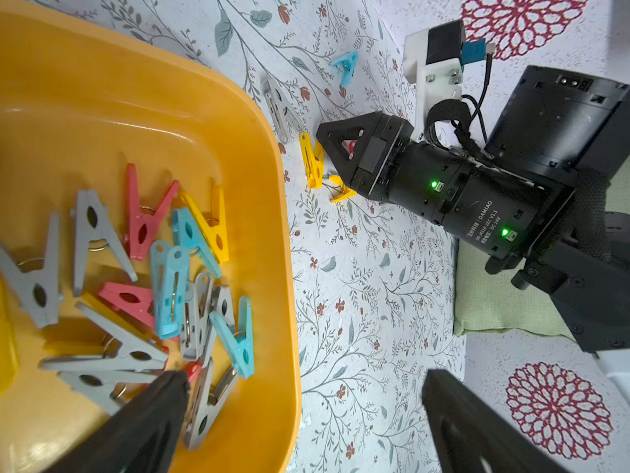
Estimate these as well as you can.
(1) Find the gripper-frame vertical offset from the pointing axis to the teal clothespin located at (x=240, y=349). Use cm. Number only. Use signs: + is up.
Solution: -7.1
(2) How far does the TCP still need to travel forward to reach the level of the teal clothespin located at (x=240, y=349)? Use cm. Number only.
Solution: 7.7
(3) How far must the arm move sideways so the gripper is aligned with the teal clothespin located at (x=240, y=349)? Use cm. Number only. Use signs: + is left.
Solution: 5.3
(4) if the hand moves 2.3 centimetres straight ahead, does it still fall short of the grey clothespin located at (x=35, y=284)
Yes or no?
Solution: yes
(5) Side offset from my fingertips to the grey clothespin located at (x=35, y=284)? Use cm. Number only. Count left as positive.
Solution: 13.9
